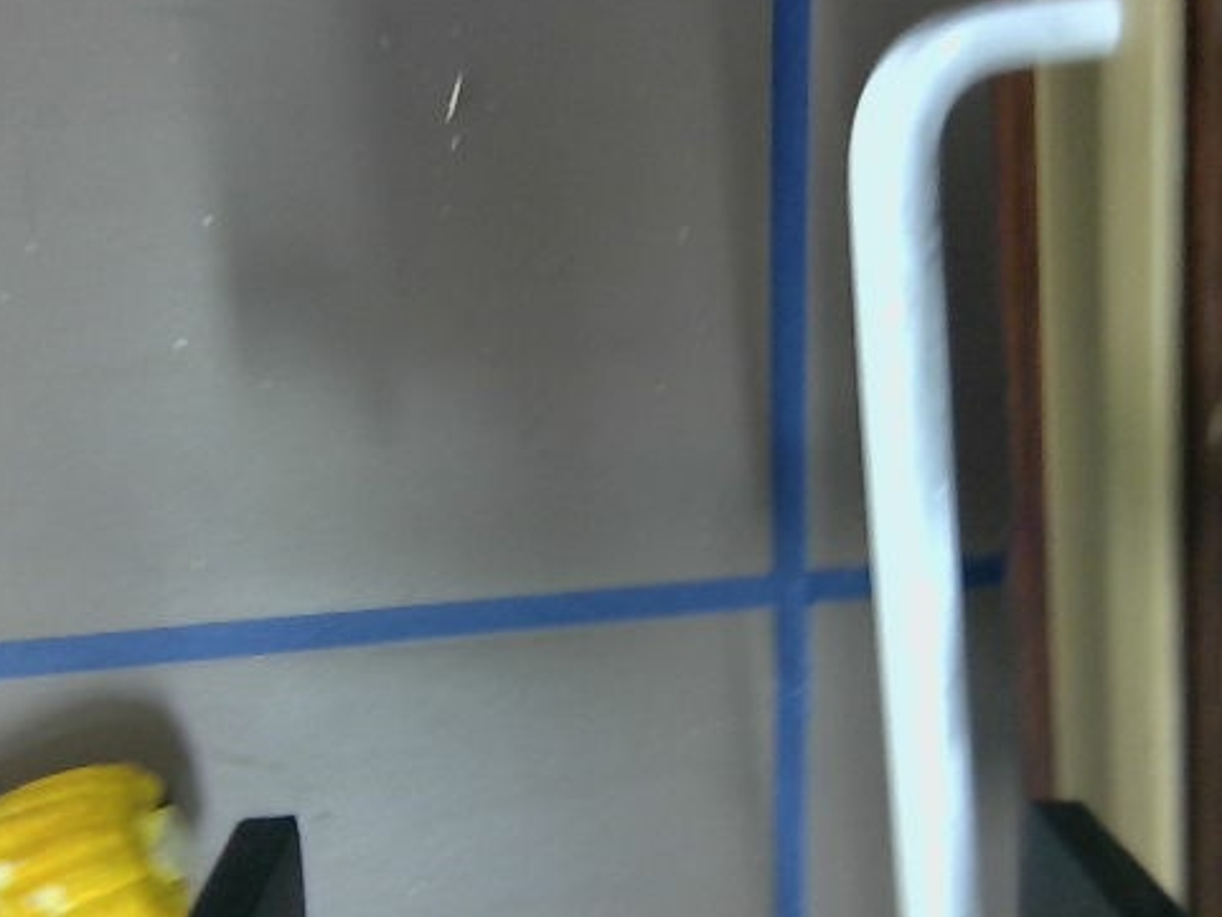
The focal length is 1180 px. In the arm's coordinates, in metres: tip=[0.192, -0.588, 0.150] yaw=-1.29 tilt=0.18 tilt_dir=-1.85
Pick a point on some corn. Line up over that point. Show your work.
Corn: at (41, 890)
Going straight down, the gripper lands at: (522, 516)
Gap right in the picture ≈ -0.115 m
Gap up in the picture ≈ -0.067 m
Picture right, in the arm's axes = (cos(yaw), sin(yaw)) = (cos(-1.29), sin(-1.29)) = (0.277, -0.961)
Picture up, in the arm's axes = (-sin(yaw), cos(yaw)) = (0.961, 0.277)
Move = gap right × picture right + gap up × picture up = -0.115 × (0.277, -0.961) + (-0.067) × (0.961, 0.277) = (-0.096, 0.092) m
Target = tip + move = (0.192, -0.588) + (-0.096, 0.092) = (0.096, -0.496) m
Distance to move = √((-0.096)² + 0.092²) = 0.133 m
Already lined up (within 0.02 m)? 0.133 ≥ 0.02, so no
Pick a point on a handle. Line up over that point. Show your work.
Handle: at (946, 54)
Going straight down, the gripper lands at: (522, 516)
Gap right in the picture ≈ 0.043 m
Gap up in the picture ≈ 0.102 m
Picture right, in the arm's axes = (cos(yaw), sin(yaw)) = (cos(-1.29), sin(-1.29)) = (0.277, -0.961)
Picture up, in the arm's axes = (-sin(yaw), cos(yaw)) = (0.961, 0.277)
Move = gap right × picture right + gap up × picture up = 0.043 × (0.277, -0.961) + 0.102 × (0.961, 0.277) = (0.110, -0.013) m
Target = tip + move = (0.192, -0.588) + (0.110, -0.013) = (0.302, -0.601) m
Distance to move = √(0.110² + (-0.013)²) = 0.111 m
Already lined up (within 0.02 m)? 0.111 ≥ 0.02, so no
